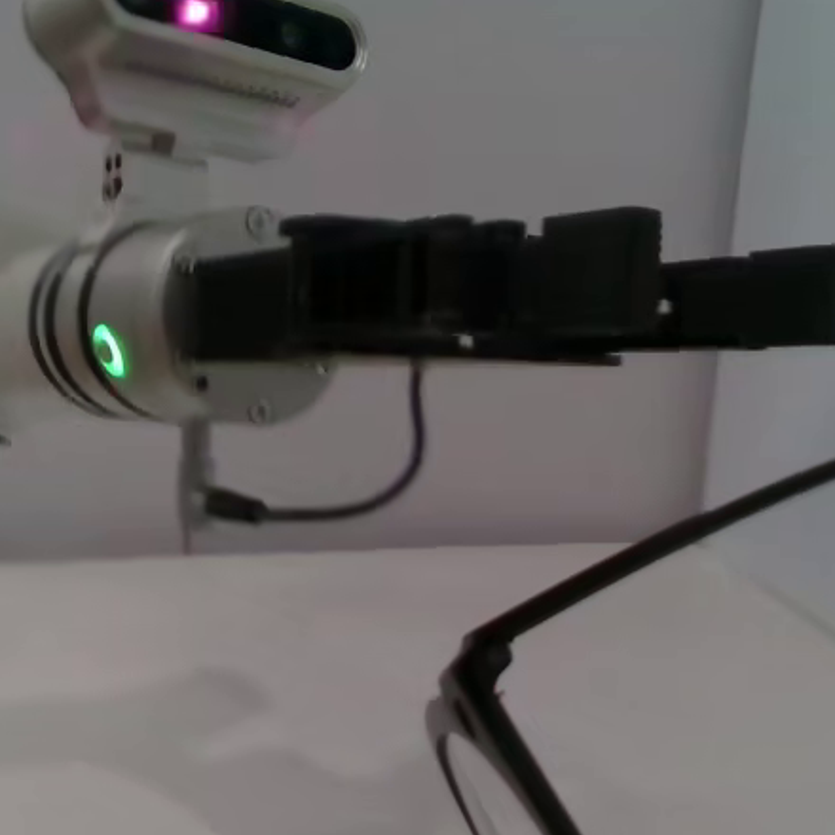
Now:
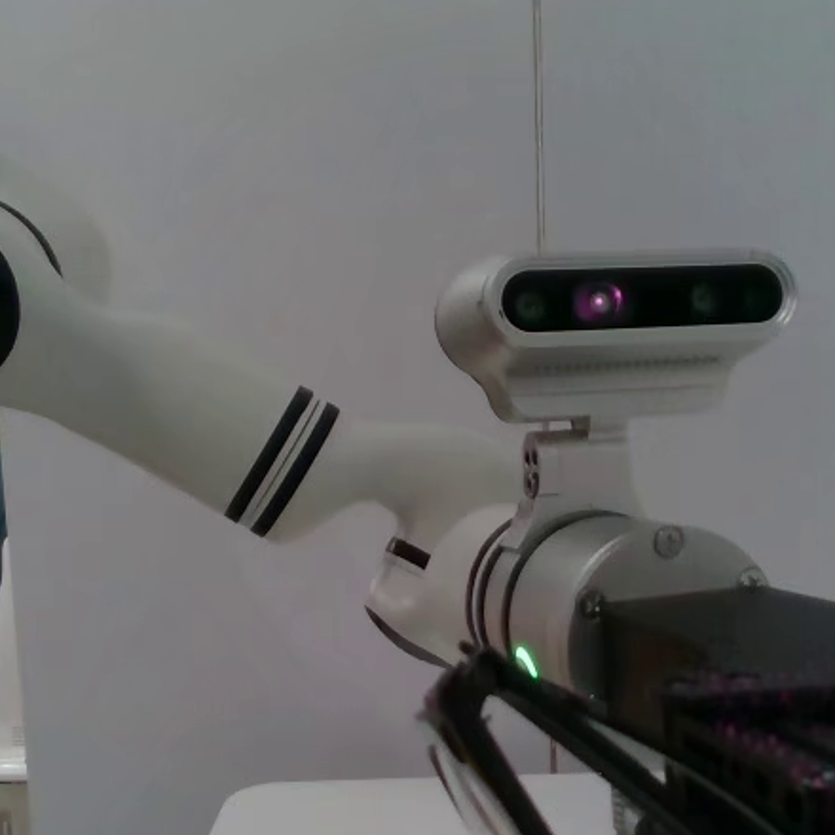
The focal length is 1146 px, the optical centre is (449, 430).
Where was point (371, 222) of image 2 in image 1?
out of view
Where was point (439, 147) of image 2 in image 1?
out of view
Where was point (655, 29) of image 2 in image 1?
out of view
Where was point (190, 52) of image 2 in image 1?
out of view
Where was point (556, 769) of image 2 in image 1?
[181, 551]
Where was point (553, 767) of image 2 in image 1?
[178, 550]
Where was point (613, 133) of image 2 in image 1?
out of view
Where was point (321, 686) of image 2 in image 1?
out of view
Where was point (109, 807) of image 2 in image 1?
out of view
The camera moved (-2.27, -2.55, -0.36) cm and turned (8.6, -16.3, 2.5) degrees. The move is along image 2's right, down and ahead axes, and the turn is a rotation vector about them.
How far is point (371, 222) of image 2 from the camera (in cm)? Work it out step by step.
Match in image 1: out of view, so can't triangulate
Estimated depth ≈ 70.0 cm
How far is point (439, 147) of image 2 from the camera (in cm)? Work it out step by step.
Match in image 1: out of view, so can't triangulate
Estimated depth ≈ 69.0 cm
